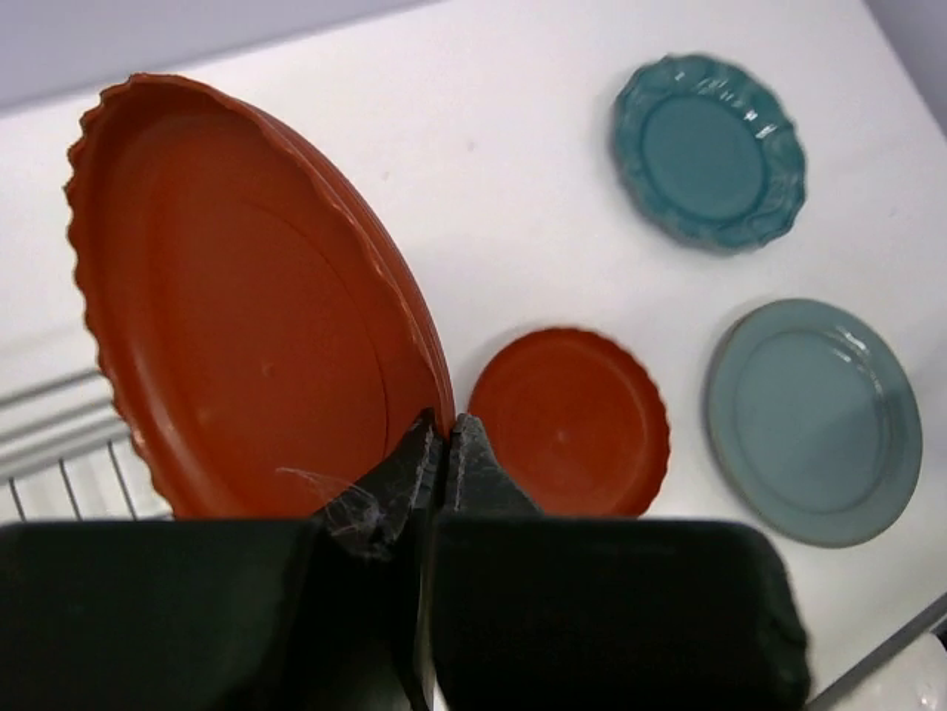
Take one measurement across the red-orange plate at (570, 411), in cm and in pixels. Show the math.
Actual size ~ 17.1 cm
Opposite edges: (506, 346), (651, 500)
Apparent size = sqrt((651 - 506)**2 + (500 - 346)**2) = 212 px
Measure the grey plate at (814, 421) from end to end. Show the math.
Actual size ~ 22.6 cm
Opposite edges: (740, 321), (891, 524)
Apparent size = sqrt((891 - 740)**2 + (524 - 321)**2) = 253 px
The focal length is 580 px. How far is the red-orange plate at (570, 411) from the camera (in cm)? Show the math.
Depth = focal length * actual size / apparent size = 580 * 17.1 / 212 = 46.8 cm
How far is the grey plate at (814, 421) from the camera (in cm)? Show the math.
Depth = focal length * actual size / apparent size = 580 * 22.6 / 253 = 51.8 cm
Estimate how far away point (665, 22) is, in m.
0.594
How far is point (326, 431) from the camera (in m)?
0.186
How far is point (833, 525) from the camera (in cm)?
51.0
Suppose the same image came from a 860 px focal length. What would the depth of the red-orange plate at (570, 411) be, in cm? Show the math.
Depth = focal length * actual size / apparent size = 860 * 17.1 / 212 = 69.4 cm
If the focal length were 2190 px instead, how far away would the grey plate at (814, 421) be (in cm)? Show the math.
Depth = focal length * actual size / apparent size = 2190 * 22.6 / 253 = 195.6 cm
